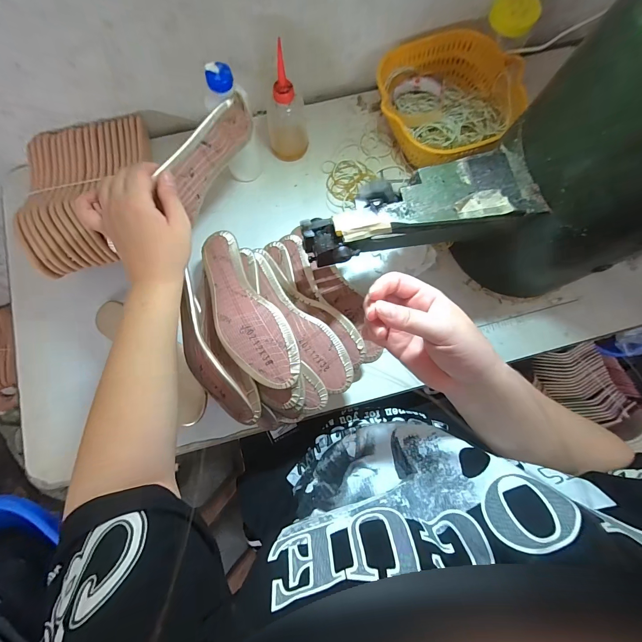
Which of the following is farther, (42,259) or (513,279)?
(513,279)

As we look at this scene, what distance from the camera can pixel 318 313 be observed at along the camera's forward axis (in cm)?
43.5

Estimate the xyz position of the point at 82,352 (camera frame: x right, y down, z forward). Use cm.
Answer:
(-38.7, 5.1, 51.5)

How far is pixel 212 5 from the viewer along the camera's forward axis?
1.326 ft

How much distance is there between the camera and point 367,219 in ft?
1.076

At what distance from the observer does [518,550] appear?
0.678 ft

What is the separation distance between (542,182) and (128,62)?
0.541 m

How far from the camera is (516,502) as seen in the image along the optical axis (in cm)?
22.7

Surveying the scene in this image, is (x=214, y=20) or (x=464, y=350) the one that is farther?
(x=214, y=20)

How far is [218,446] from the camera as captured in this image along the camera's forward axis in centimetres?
125.3

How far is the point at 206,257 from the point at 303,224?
0.162 metres

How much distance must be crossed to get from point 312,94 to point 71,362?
601 millimetres

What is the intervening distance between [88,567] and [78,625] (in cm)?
3.6

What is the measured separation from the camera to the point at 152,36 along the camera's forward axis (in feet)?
1.368

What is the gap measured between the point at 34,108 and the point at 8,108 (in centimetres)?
2.9

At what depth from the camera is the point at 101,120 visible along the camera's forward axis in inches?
19.47

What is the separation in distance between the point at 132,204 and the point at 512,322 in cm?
53.0

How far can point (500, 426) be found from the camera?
29.6cm

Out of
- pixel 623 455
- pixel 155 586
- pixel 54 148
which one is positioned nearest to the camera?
pixel 155 586

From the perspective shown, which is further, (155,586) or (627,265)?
(627,265)

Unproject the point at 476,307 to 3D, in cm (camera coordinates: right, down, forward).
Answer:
(24.8, -2.2, 50.6)

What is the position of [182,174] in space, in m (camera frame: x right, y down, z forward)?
(-0.159, -0.168, 0.362)

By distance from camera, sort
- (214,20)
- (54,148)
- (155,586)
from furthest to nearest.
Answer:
(54,148) → (214,20) → (155,586)
